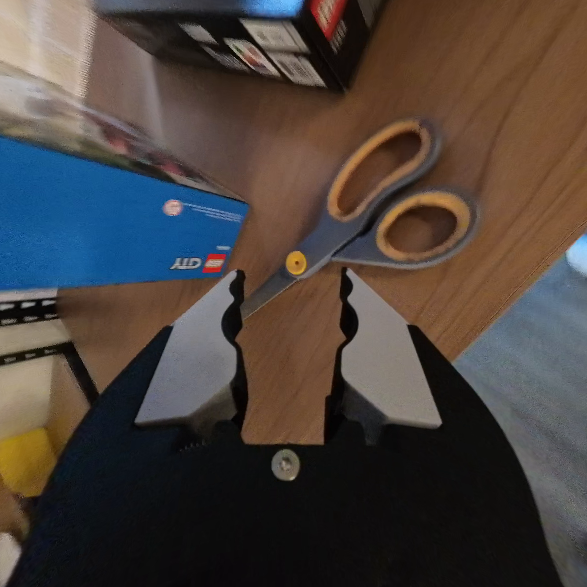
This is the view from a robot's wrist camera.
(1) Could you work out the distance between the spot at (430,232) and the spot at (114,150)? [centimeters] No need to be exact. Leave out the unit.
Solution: 20
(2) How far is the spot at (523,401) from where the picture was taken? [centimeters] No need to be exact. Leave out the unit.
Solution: 103
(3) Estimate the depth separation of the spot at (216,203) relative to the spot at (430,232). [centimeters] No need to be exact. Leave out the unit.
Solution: 5
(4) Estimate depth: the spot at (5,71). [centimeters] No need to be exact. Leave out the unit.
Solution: 20
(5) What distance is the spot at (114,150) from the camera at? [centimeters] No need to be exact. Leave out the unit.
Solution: 15
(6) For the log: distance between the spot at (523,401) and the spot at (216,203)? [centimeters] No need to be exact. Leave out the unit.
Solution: 142
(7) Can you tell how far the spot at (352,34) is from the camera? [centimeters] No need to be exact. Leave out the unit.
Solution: 14
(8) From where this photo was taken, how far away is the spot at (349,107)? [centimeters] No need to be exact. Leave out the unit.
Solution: 16
